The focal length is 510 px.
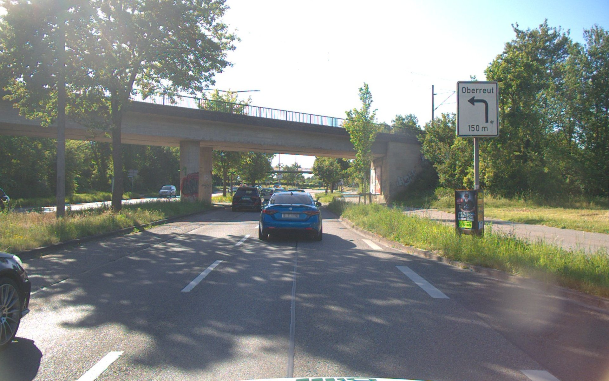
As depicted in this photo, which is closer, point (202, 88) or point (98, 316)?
point (98, 316)

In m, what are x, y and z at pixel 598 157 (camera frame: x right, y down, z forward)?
(19.92, -1.94, 35.29)

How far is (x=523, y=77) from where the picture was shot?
118 ft

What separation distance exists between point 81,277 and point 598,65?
3950 cm

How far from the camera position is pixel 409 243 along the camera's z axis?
13.7 m

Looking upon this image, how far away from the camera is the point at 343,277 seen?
8.92 meters

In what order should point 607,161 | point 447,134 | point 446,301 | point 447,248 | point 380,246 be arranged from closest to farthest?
point 446,301 < point 447,248 < point 380,246 < point 607,161 < point 447,134

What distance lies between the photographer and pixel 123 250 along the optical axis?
12.0 m

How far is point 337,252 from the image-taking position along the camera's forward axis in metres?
12.5

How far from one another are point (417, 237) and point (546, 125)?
27322 millimetres

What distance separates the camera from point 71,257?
10569 millimetres

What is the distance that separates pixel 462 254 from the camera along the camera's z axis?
1088cm

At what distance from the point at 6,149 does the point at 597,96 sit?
48.7 m

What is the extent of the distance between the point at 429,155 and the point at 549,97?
10.4 metres

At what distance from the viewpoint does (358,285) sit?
820 centimetres

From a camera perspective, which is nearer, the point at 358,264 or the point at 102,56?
the point at 358,264

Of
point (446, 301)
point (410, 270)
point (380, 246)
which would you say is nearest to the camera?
point (446, 301)

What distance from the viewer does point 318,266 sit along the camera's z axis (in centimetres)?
1007

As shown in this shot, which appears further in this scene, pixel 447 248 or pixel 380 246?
pixel 380 246

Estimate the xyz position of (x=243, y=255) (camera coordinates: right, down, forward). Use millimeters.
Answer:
(-1481, 1454, 11551)

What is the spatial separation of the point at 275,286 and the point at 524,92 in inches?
1232

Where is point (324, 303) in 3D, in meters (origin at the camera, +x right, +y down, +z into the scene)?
(0.19, 1.50, 6.92)

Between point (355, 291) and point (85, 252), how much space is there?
22.2 feet
